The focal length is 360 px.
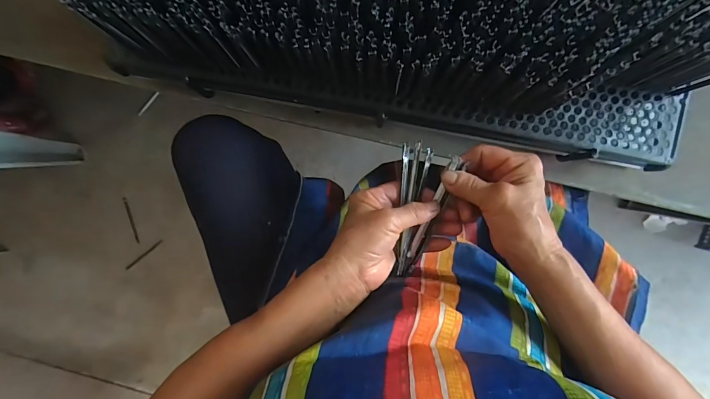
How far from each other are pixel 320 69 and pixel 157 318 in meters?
1.03

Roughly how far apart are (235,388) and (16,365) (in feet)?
4.04

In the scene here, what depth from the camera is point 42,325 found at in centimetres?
111.1

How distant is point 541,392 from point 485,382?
0.03 meters

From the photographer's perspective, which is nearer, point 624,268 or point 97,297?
point 624,268

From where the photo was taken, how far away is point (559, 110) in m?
0.37

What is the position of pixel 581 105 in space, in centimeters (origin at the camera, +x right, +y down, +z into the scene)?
(23.5, -9.8, 37.5)

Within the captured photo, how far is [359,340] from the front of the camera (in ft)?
0.89

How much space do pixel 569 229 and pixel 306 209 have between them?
331 mm

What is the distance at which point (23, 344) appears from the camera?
108.7cm

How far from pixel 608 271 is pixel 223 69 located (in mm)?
484

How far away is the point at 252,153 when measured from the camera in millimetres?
461

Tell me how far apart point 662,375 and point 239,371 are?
328 mm

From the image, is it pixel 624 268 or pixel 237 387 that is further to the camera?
pixel 624 268

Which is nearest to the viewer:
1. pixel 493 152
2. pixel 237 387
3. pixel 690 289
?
pixel 237 387

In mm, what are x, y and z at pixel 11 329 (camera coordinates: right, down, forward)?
(-1033, 391, 1076)

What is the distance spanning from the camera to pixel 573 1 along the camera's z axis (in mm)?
294

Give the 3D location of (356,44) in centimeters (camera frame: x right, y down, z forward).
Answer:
(0.1, -12.9, 29.8)

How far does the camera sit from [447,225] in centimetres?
36.0

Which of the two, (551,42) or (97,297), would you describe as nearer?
(551,42)

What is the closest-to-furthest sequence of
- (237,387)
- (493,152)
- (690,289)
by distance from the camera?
(237,387)
(493,152)
(690,289)

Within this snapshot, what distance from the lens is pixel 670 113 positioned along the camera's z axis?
14.79 inches

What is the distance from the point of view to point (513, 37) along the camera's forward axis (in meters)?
0.30
